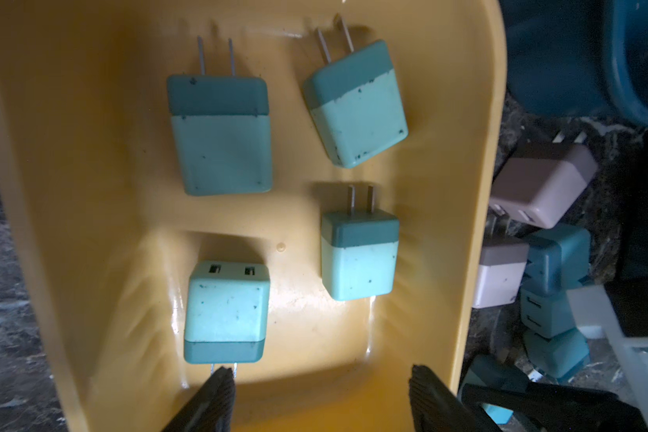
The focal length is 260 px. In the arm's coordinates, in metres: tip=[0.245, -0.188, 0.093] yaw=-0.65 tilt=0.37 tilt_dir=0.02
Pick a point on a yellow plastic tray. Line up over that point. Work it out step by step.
Yellow plastic tray: at (72, 66)
Going straight down, the gripper lands at: (285, 285)
Error right in the image ≈ -0.077 m
Error up in the image ≈ 0.103 m
Image right, in the arm's axes = (cos(yaw), sin(yaw)) = (cos(-0.65), sin(-0.65)) = (0.796, -0.605)
Image up, in the arm's axes = (-sin(yaw), cos(yaw)) = (0.605, 0.796)
Move = error right × image right + error up × image up = -0.077 × (0.796, -0.605) + 0.103 × (0.605, 0.796) = (0.001, 0.129) m
New position = tip + move = (0.245, -0.188) + (0.001, 0.129) = (0.246, -0.059) m
Length of the move = √(0.001² + 0.129²) = 0.129 m
Lined up before moving (within 0.02 m)? 0.129 ≥ 0.02, so no
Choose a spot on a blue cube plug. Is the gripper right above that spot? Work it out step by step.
Blue cube plug: at (229, 288)
Going straight down, the gripper lands at: (285, 285)
Error right in the image ≈ -0.031 m
Error up in the image ≈ 0.015 m
Image right, in the arm's axes = (cos(yaw), sin(yaw)) = (cos(-0.65), sin(-0.65)) = (0.796, -0.605)
Image up, in the arm's axes = (-sin(yaw), cos(yaw)) = (0.605, 0.796)
Move = error right × image right + error up × image up = -0.031 × (0.796, -0.605) + 0.015 × (0.605, 0.796) = (-0.016, 0.031) m
New position = tip + move = (0.245, -0.188) + (-0.016, 0.031) = (0.229, -0.157) m
Length of the move = √((-0.016)² + 0.031²) = 0.035 m
Lined up (within 0.02 m)? 0.035 ≥ 0.02, so no
